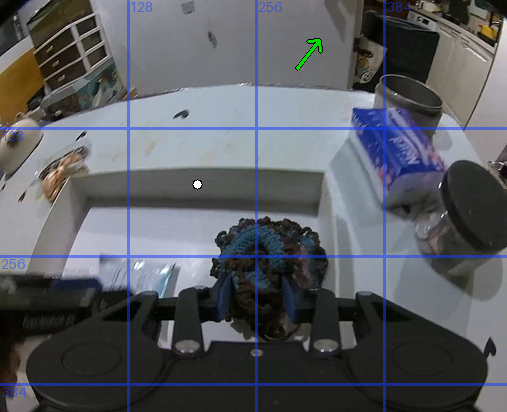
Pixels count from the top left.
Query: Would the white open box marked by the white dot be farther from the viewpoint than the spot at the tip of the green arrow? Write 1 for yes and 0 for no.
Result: 0
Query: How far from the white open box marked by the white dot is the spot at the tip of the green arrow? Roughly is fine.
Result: ~92 centimeters
